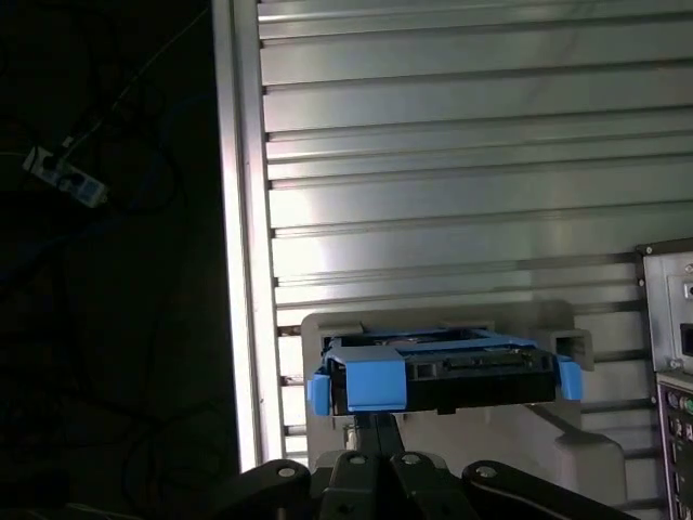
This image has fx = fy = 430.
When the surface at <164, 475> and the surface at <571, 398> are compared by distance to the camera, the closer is the surface at <571, 398>.
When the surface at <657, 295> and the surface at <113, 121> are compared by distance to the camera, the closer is the surface at <657, 295>.
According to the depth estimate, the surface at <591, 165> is 0.352 meters from the camera.
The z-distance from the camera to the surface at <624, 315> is 0.347 meters.
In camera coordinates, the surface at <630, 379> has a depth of 0.344 meters.
